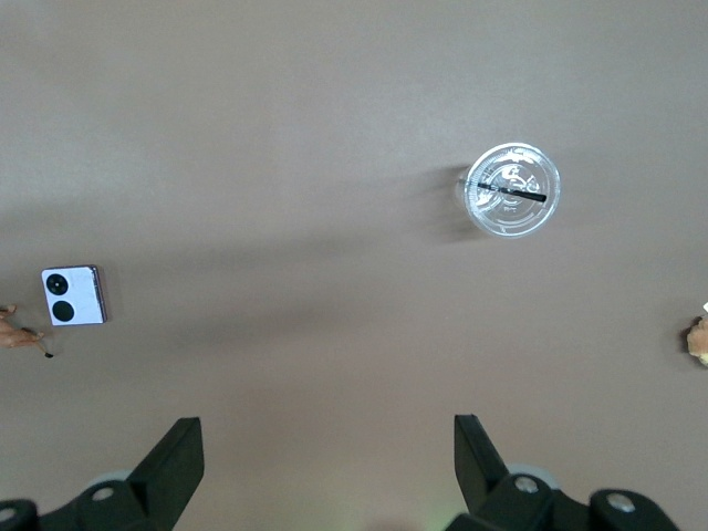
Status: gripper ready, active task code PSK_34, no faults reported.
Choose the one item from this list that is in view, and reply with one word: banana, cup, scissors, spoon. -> Cup
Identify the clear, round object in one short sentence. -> It is a clear cup with a dark stick inside it.
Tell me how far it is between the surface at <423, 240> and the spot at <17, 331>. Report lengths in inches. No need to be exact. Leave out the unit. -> 23
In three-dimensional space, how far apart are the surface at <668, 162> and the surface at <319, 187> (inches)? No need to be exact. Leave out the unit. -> 18
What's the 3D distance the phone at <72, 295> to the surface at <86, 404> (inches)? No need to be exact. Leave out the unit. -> 7
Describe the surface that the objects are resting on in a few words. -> A plain, smooth greyish-beige surface
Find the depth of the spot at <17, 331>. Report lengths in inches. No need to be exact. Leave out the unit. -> 24
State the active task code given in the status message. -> The task code is PSK_34
